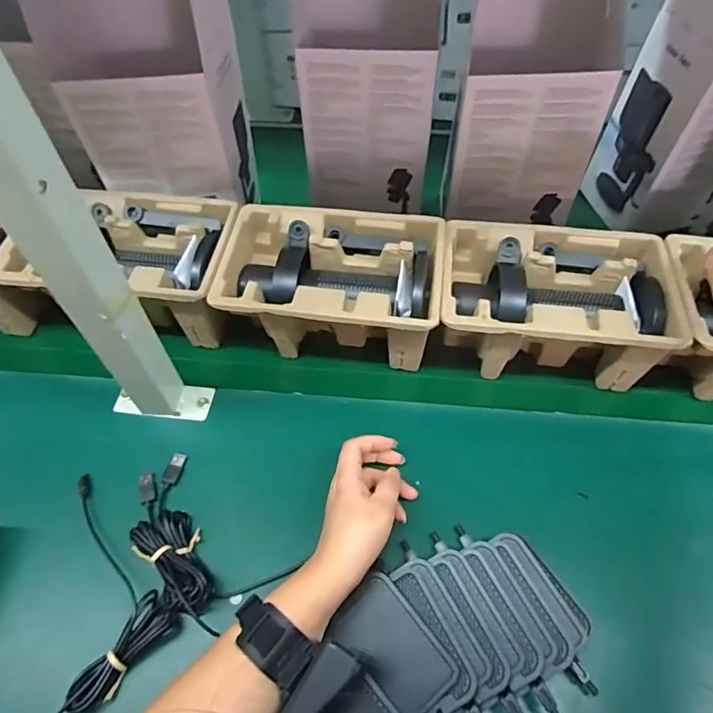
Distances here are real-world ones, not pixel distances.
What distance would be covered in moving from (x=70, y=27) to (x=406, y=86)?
33.4 centimetres

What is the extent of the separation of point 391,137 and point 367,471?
0.382 m

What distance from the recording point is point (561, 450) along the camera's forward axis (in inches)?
20.41

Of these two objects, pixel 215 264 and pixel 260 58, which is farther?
pixel 260 58

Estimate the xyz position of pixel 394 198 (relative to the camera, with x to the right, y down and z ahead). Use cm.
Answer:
(5.0, -20.8, 66.5)

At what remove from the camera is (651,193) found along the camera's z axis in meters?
0.613

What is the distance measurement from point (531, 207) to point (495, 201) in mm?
43

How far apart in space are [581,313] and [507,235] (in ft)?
0.394

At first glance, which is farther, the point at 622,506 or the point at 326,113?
the point at 326,113

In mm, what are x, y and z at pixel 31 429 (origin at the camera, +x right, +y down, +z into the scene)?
(-360, 81, 559)

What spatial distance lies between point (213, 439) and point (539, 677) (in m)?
0.356

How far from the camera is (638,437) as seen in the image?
1.604 ft

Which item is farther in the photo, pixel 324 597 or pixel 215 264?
pixel 215 264

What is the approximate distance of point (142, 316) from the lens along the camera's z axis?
0.443 metres

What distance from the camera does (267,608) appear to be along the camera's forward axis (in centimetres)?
37.9

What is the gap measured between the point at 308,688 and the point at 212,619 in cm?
11.9

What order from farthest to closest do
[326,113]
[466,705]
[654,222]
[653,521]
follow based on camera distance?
[654,222] → [326,113] → [653,521] → [466,705]

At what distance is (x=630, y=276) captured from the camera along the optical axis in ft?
1.710

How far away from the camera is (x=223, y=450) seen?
52.0 centimetres

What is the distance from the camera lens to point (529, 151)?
1.806ft

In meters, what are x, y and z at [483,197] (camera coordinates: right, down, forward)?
(0.153, -0.190, 0.604)

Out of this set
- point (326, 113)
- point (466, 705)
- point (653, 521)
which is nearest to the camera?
point (466, 705)

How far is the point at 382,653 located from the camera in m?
0.392
